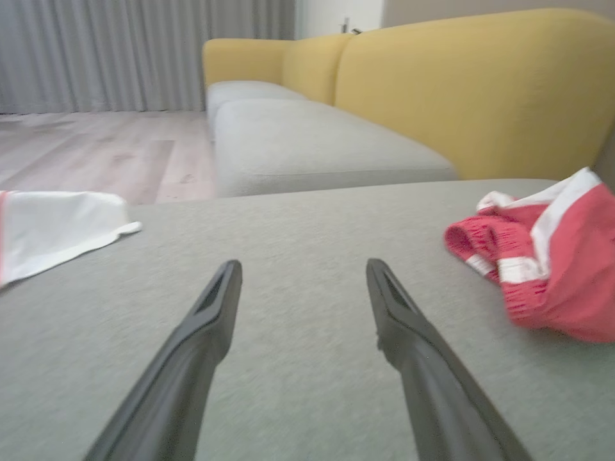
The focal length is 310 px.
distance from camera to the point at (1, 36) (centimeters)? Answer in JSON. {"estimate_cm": 262.6}
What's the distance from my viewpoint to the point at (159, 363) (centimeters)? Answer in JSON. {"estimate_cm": 6.7}
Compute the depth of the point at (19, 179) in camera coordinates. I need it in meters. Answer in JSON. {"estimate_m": 1.431}
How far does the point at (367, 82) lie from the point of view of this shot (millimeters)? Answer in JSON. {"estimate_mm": 1296}
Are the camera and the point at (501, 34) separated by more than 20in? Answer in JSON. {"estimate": true}
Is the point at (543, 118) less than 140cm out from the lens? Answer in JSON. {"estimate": true}
